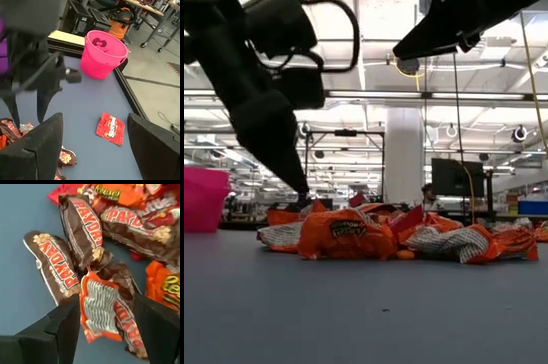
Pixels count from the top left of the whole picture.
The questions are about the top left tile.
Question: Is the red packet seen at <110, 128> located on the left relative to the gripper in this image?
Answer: nope

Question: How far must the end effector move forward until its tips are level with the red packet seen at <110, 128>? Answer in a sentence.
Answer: Counting only the direction the gripper points, the red packet seen at <110, 128> is ahead of the jaw tips by 0.266 m.

